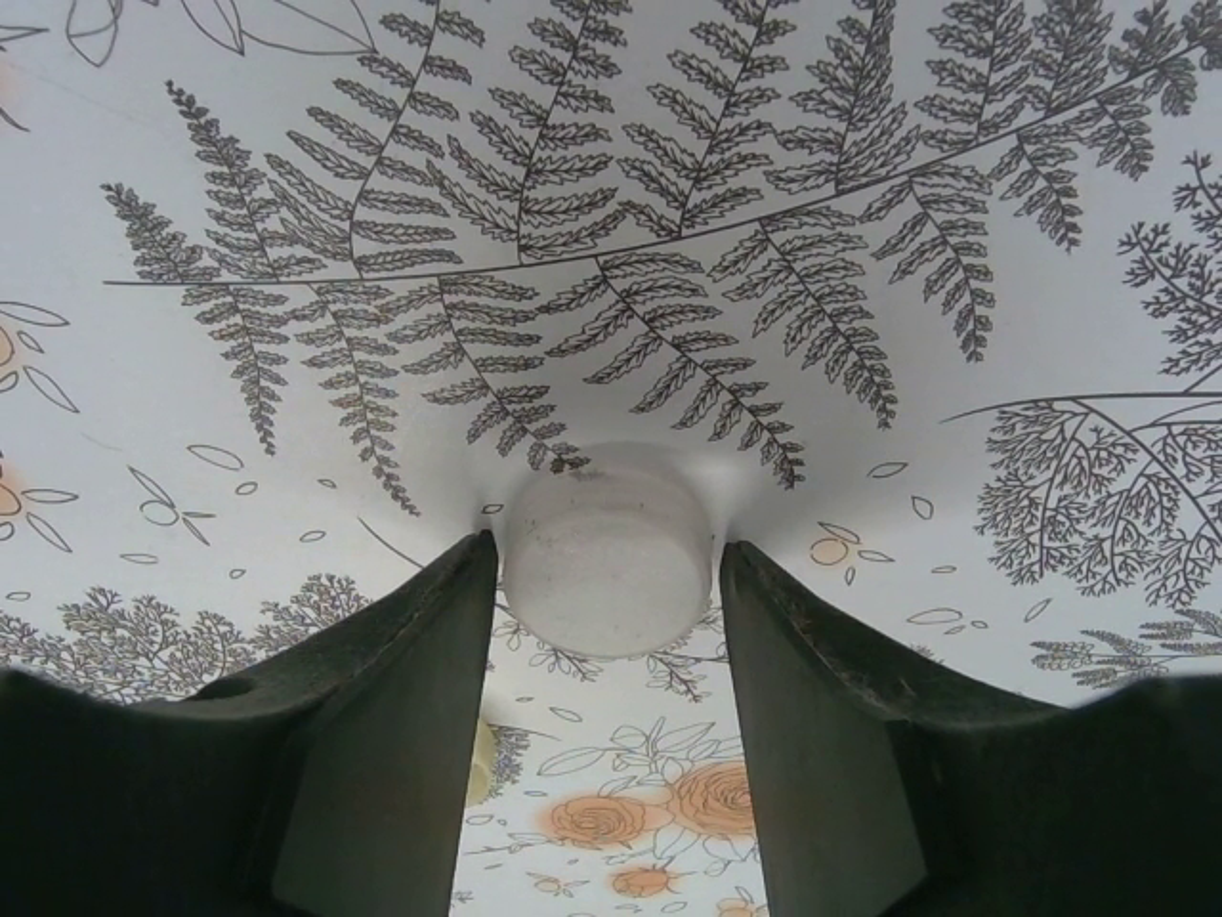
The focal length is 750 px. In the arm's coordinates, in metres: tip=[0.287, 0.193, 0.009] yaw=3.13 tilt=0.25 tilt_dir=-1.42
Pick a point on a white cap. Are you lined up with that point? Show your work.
White cap: pixel (608, 551)
Going straight down, the gripper lands at: (606, 552)
Error right in the image ≈ 0.002 m
Error up in the image ≈ 0.011 m
Image right, in the arm's axes = (cos(yaw), sin(yaw)) = (cos(3.13), sin(3.13)) = (-1.000, 0.012)
Image up, in the arm's axes = (-sin(yaw), cos(yaw)) = (-0.012, -1.000)
Move = error right × image right + error up × image up = 0.002 × (-1.000, 0.012) + 0.011 × (-0.012, -1.000) = (-0.002, -0.011) m
Target = tip + move = (0.287, 0.193) + (-0.002, -0.011) = (0.285, 0.182) m
Length of the move = √((-0.002)² + (-0.011)²) = 0.011 m
Lined up (within 0.02 m)? 0.011 < 0.02, so yes
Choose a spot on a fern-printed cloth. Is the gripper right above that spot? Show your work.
Fern-printed cloth: pixel (631, 230)
Going straight down, the gripper lands at: (606, 552)
Error right in the image ≈ 0.004 m
Error up in the image ≈ 0.064 m
Image right, in the arm's axes = (cos(yaw), sin(yaw)) = (cos(3.13), sin(3.13)) = (-1.000, 0.012)
Image up, in the arm's axes = (-sin(yaw), cos(yaw)) = (-0.012, -1.000)
Move = error right × image right + error up × image up = 0.004 × (-1.000, 0.012) + 0.064 × (-0.012, -1.000) = (-0.005, -0.064) m
Target = tip + move = (0.287, 0.193) + (-0.005, -0.064) = (0.282, 0.129) m
Length of the move = √((-0.005)² + (-0.064)²) = 0.064 m
Lined up (within 0.02 m)? 0.064 ≥ 0.02, so no
